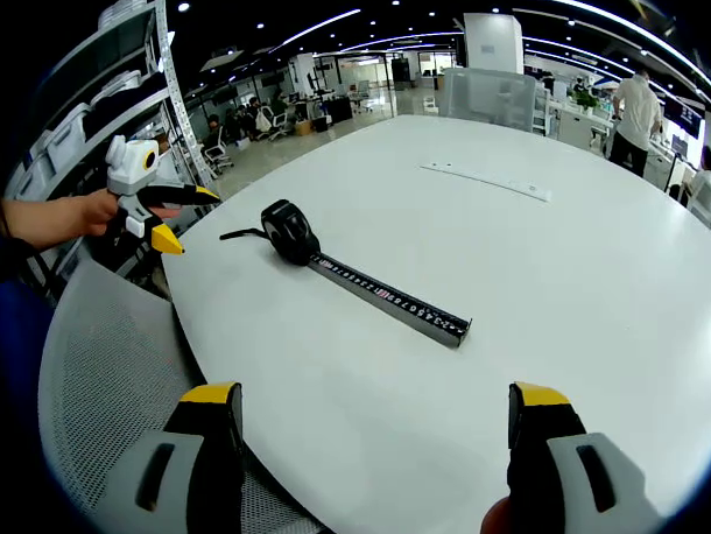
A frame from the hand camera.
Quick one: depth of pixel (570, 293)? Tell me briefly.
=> Depth: 0.223 m.
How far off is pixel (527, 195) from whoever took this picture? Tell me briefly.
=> 0.382 m, roughly.
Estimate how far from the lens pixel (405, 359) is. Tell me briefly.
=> About 0.225 m.
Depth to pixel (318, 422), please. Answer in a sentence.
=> It's 0.194 m away.
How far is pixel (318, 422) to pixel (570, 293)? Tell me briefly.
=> Close to 0.326 m.
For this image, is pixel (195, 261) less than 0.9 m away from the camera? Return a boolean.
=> True
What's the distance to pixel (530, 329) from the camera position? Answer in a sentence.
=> It's roughly 0.210 m from the lens.
